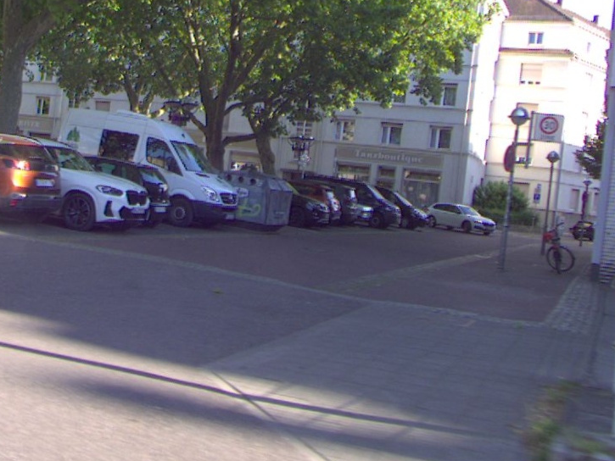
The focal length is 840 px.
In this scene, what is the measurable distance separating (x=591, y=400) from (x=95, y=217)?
11371mm

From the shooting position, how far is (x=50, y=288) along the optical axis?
8912 millimetres

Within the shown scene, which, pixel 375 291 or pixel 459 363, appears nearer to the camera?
pixel 459 363

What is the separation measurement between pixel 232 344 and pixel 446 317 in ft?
14.0

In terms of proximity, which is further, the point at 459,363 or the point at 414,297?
the point at 414,297

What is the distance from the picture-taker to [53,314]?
751cm

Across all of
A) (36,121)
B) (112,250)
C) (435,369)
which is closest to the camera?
(435,369)

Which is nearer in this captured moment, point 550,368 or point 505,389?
point 505,389

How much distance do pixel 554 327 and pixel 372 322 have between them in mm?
2601

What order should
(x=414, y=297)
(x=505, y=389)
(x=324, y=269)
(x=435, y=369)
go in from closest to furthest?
(x=505, y=389)
(x=435, y=369)
(x=414, y=297)
(x=324, y=269)

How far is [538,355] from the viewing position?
851cm

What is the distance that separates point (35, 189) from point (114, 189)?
5.96 ft

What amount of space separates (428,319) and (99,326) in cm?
453

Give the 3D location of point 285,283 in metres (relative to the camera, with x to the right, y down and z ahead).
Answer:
(-0.36, 0.75, 12.55)

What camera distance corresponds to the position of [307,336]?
27.1ft

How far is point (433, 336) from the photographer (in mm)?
8880

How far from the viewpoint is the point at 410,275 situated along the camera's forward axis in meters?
17.1

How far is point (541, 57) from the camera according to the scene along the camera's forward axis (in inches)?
2670

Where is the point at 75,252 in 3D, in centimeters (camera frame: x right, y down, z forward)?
(-360, 34, 1266)

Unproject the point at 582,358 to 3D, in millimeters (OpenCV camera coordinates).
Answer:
(2573, 1163, 8617)

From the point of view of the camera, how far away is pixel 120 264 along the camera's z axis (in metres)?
11.7

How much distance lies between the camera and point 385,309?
1087 cm

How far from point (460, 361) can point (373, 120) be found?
56294mm
